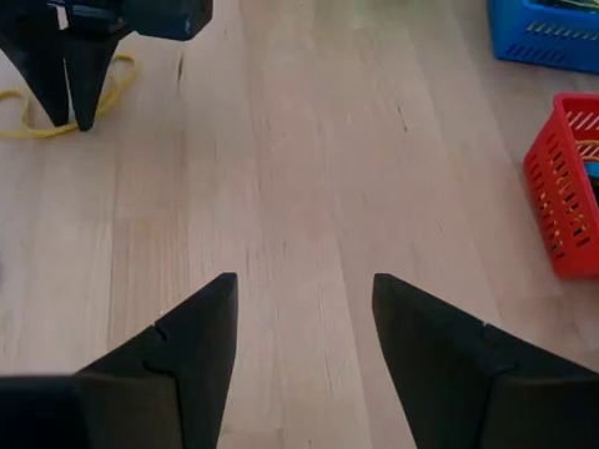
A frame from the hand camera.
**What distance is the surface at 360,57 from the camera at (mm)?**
about 330 mm

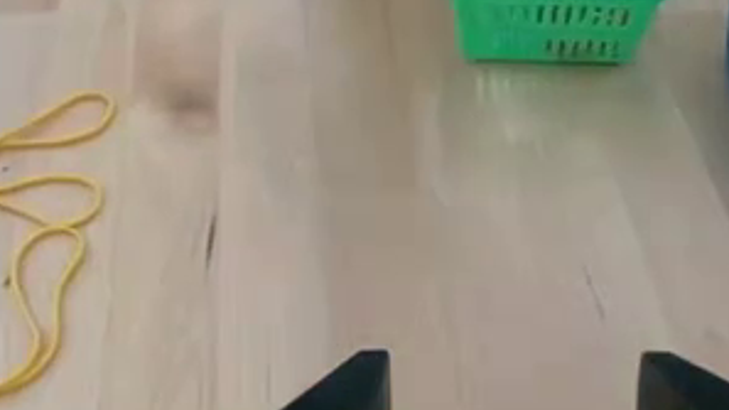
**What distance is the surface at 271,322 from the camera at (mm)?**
about 341 mm

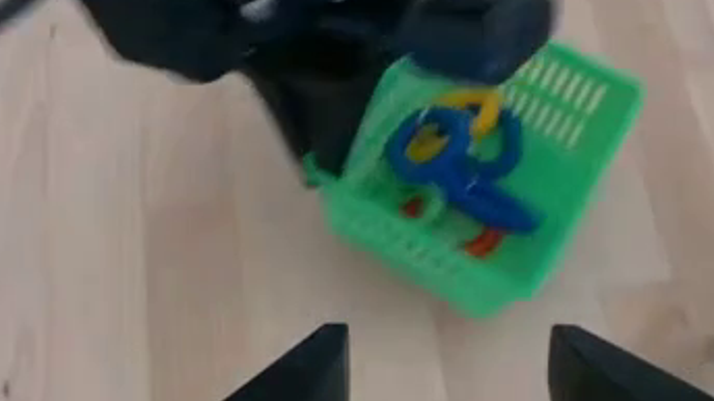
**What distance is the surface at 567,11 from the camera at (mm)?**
about 433 mm

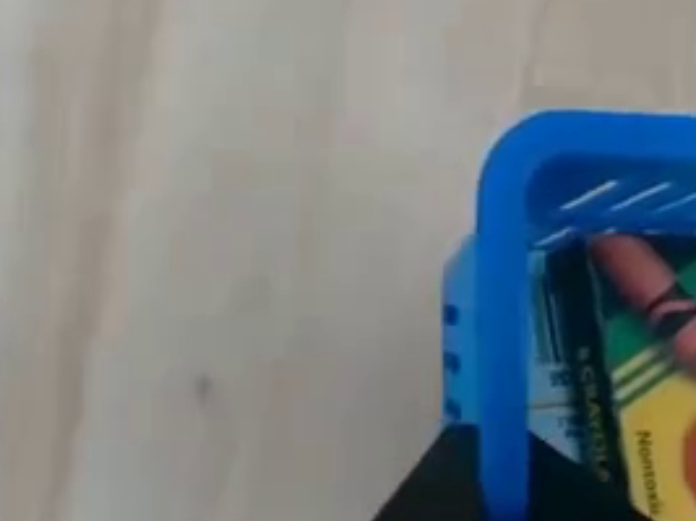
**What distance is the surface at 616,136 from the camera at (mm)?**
about 88 mm

